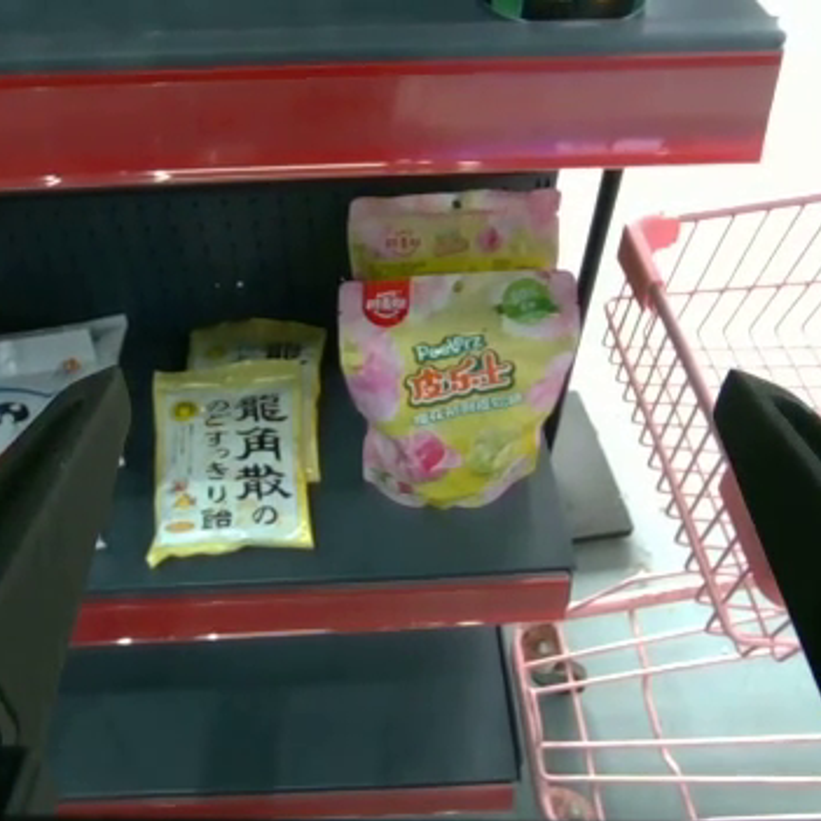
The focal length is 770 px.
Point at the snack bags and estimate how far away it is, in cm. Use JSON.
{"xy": [237, 457], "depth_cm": 64.5}
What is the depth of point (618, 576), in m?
1.184
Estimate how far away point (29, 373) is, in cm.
66.8
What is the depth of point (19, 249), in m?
0.697
